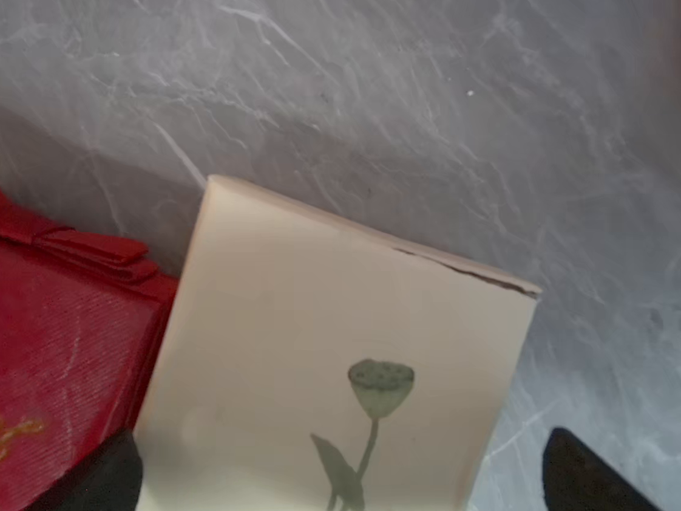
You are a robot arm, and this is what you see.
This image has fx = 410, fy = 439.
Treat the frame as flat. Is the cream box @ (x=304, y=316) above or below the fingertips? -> above
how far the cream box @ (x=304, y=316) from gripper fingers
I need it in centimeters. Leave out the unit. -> 3.0
